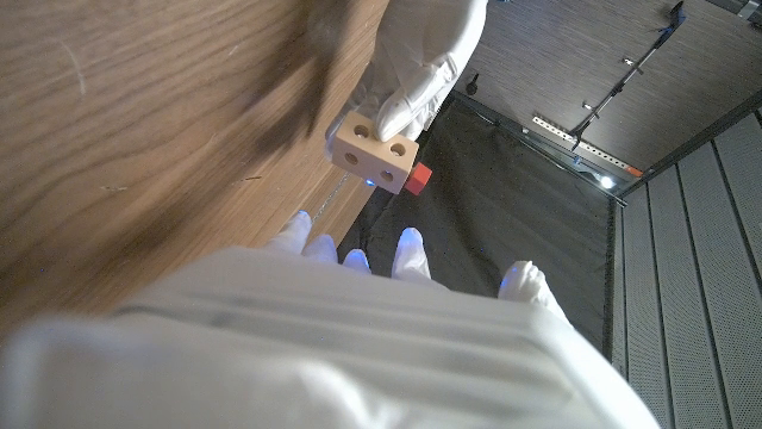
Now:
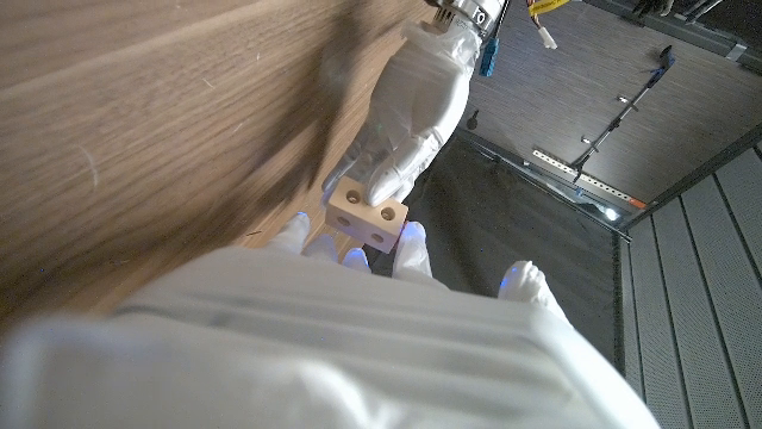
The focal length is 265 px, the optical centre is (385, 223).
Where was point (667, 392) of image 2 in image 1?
[648, 349]
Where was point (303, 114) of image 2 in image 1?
[301, 47]
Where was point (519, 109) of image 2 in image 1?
[521, 72]
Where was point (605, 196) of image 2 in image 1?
[602, 163]
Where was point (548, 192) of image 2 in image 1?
[547, 157]
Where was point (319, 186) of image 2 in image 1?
[319, 135]
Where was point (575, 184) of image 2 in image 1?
[573, 152]
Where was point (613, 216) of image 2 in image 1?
[609, 184]
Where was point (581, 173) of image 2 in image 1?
[580, 140]
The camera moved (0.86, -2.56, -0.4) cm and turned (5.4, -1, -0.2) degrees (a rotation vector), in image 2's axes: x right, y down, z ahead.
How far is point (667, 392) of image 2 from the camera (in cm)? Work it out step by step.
In image 1: (648, 349)
Lens distortion: small, but non-square pixels can throw off triangulation
Estimated depth ≈ 126.3 cm
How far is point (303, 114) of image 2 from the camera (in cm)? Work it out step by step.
In image 1: (301, 47)
Lens distortion: small, but non-square pixels can throw off triangulation
Estimated depth ≈ 25.3 cm
